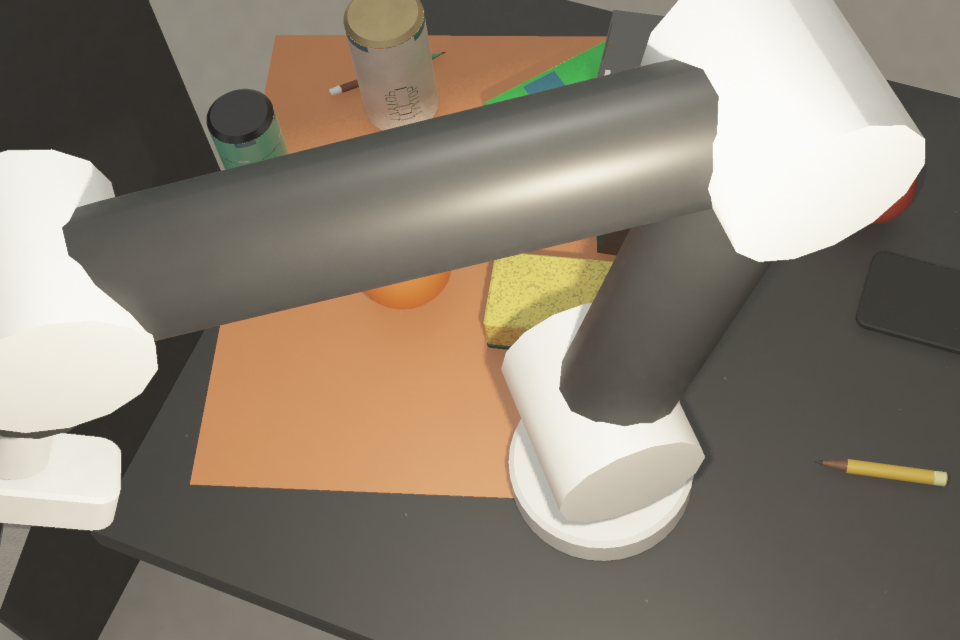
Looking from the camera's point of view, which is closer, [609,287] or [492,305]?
[609,287]

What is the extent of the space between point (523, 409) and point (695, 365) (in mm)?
144

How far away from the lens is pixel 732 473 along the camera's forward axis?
102.2 cm

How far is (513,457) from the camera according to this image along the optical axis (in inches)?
39.52

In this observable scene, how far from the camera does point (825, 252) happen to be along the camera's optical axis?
1107 millimetres

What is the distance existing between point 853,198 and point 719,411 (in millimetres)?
391

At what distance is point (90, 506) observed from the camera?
79.2 cm

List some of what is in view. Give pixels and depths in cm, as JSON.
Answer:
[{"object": "pen", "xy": [888, 471], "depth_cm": 100.2}]

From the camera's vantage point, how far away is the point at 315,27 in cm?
243.4

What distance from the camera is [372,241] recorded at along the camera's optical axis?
2.228ft

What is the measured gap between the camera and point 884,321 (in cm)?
106.4

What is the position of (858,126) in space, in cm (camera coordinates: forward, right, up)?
(62.5, 17.3, 8.9)

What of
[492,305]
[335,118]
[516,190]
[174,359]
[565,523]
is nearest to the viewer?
[516,190]

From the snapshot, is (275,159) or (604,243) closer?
(275,159)

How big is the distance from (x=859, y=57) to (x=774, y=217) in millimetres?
86

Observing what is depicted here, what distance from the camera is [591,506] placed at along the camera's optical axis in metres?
0.912

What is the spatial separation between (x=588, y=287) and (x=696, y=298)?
1.002 ft

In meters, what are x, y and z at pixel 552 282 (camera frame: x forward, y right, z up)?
(1.066, 0.057, 0.029)
